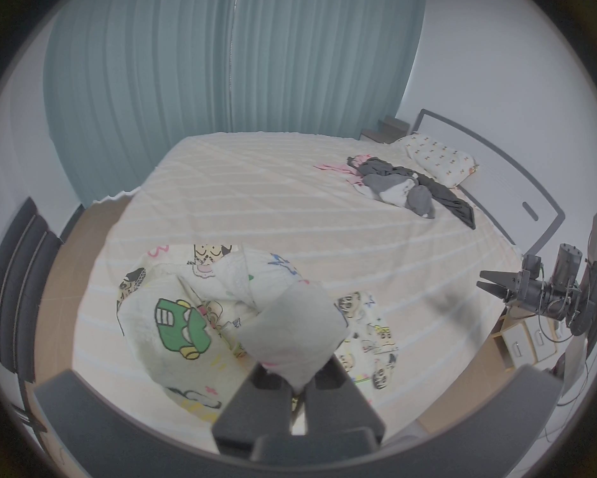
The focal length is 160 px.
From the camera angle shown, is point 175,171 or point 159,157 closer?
point 175,171

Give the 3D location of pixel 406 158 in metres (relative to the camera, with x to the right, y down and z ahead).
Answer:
(0.827, -0.617, 1.051)

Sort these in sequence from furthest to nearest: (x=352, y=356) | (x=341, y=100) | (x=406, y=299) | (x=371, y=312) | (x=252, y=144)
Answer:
(x=341, y=100) → (x=252, y=144) → (x=406, y=299) → (x=371, y=312) → (x=352, y=356)

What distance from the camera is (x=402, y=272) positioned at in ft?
1.196

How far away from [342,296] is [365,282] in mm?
67

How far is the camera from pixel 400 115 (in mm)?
1362

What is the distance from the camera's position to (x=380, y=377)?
0.608 feet

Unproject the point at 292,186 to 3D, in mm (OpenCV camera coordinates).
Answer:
(-21, -178, 545)

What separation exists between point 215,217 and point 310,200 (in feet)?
0.924

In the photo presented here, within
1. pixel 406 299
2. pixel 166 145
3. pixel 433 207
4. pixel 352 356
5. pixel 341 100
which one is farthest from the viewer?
pixel 341 100

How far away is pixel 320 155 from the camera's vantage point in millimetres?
790

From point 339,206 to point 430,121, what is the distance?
1553mm

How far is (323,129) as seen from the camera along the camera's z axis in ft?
4.463

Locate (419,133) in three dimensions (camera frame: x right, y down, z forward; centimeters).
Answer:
(111.8, -97.0, 114.4)

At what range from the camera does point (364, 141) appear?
3.944 feet

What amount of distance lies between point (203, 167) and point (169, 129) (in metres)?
0.869

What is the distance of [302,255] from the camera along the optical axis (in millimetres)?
362

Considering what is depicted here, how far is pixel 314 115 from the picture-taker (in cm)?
123.4

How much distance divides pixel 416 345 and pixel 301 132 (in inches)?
62.49

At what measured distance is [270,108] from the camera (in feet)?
3.554

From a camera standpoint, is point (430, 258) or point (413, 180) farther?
point (413, 180)

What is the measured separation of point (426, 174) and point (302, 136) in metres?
0.902
